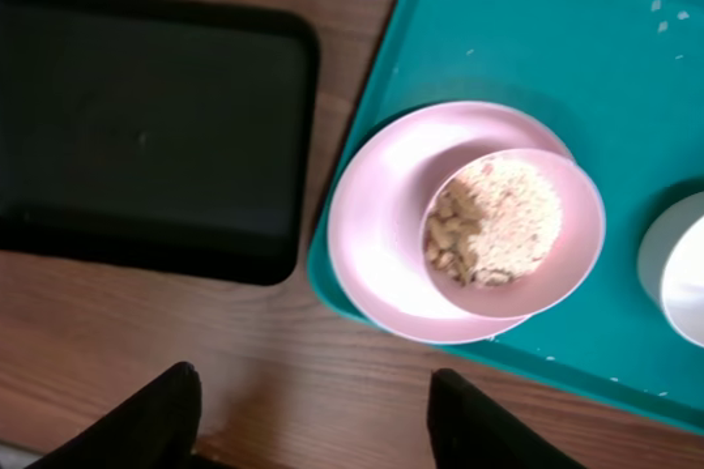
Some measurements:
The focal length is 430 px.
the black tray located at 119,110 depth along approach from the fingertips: 25.6 cm
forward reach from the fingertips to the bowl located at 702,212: 19.5 cm
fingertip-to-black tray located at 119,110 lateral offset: Left: 14.8 cm
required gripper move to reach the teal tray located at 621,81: Right: 21.3 cm, up: 4.0 cm, forward: 24.0 cm
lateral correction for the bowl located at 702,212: Right
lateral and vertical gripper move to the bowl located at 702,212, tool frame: Right: 26.5 cm, down: 4.0 cm
